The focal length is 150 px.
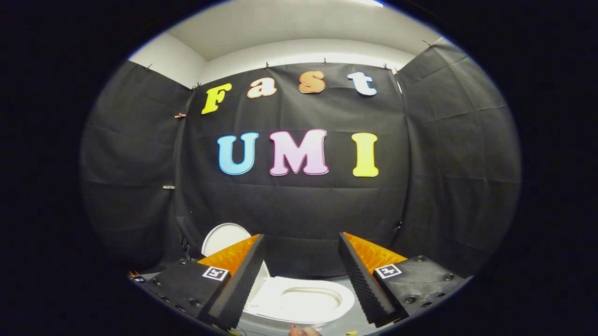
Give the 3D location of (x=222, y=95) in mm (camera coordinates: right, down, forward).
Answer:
(-705, -791, 1033)

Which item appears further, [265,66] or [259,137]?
[265,66]

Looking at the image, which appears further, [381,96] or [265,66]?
[265,66]

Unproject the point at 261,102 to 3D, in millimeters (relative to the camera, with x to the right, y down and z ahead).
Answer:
(-301, -596, 974)

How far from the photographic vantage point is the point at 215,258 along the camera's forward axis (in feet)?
0.280

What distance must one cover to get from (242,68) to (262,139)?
106.3 centimetres

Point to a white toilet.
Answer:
(299, 300)

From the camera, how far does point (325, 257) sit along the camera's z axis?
0.874 m

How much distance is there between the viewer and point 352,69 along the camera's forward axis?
0.943 metres

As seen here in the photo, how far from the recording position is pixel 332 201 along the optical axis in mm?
874

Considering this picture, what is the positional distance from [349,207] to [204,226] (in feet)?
3.616

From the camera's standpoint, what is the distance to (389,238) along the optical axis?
33.20 inches

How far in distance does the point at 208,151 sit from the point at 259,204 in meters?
0.605

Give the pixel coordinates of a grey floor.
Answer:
[345,322]

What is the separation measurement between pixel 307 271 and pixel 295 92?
4.858 feet

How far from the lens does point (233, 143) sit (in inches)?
37.76

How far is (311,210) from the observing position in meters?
0.885

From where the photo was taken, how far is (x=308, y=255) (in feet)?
2.901
